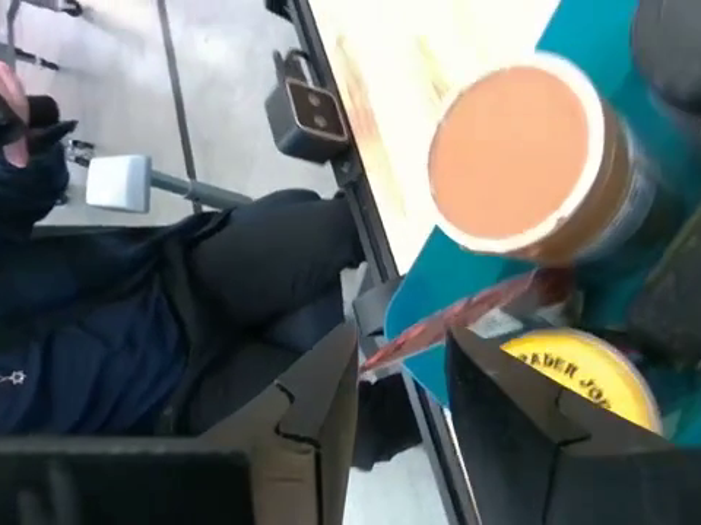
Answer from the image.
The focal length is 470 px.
### From the camera, how far is the spot at 549,201? [centimetres]
Approximately 13.0 centimetres

### Give me the range from the camera to the spot at 286,271. [centimetres]
Approximately 67.1 centimetres

### What depth would a depth sensor at the camera report for the spot at 351,92? [centimetres]
Approximately 34.7 centimetres

### What's the distance between the spot at 673,184 and the spot at 669,172? [centimetres]
Approximately 0.5 centimetres

### Judging from the image, how far is the spot at 390,242 from the spot at 381,145? [centimetres]
Approximately 6.8 centimetres

### depth of the spot at 390,242
[centimetres]
Approximately 31.4 centimetres

### In terms of distance from the camera, does the spot at 673,184 exceed the spot at 381,145? Return a boolean.
False

### How much distance separates the camera from the spot at 669,172? [centimetres]
Approximately 19.4 centimetres

